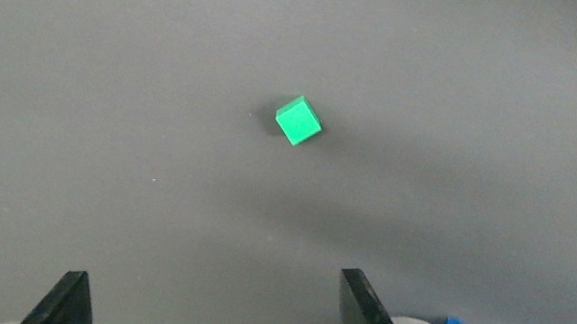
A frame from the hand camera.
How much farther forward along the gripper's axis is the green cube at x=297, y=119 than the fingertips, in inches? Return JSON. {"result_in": 11.7}
